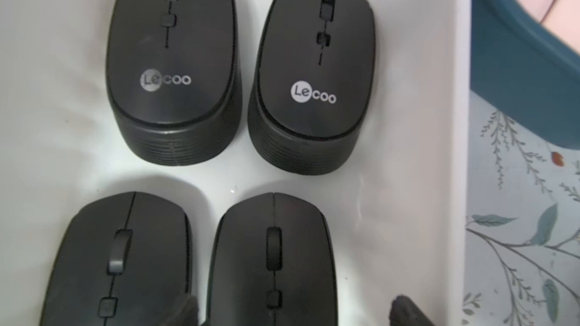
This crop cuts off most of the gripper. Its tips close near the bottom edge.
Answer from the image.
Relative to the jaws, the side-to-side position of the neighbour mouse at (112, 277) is 7.6 cm left.
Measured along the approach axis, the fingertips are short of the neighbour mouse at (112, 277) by 2.1 cm.
